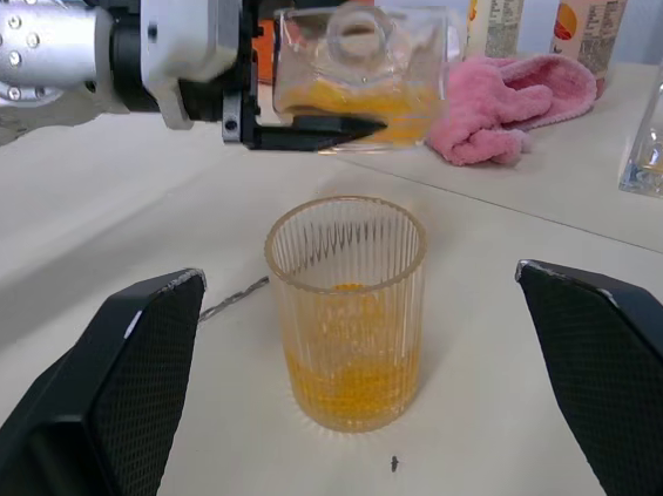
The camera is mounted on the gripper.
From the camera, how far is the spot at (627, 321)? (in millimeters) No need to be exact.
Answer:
70 mm
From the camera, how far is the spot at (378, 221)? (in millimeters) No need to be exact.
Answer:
219 mm
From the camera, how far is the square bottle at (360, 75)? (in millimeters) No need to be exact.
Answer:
226 mm
